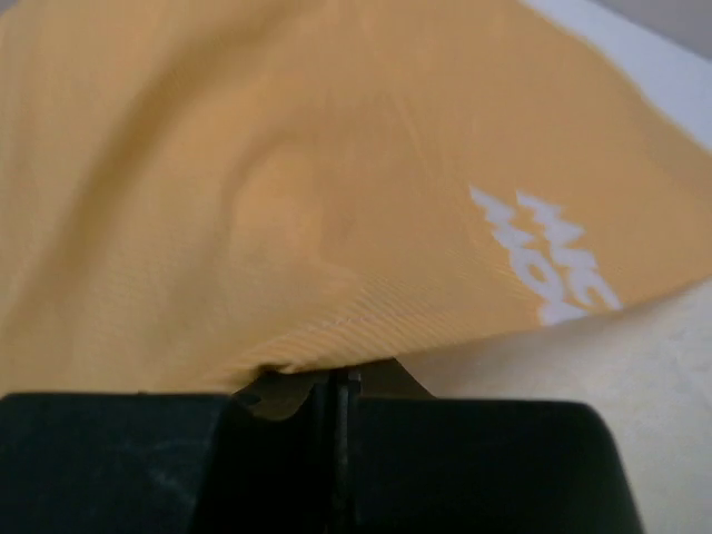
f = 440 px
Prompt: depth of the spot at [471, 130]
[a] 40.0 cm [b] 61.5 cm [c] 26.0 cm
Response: c

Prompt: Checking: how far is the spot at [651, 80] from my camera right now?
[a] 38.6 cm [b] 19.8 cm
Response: a

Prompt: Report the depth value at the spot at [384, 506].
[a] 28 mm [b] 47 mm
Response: a

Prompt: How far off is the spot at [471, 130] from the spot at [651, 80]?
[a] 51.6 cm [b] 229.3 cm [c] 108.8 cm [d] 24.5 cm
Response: d

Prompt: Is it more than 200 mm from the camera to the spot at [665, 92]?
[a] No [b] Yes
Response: b

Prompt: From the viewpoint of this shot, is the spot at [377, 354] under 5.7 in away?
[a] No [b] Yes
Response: b

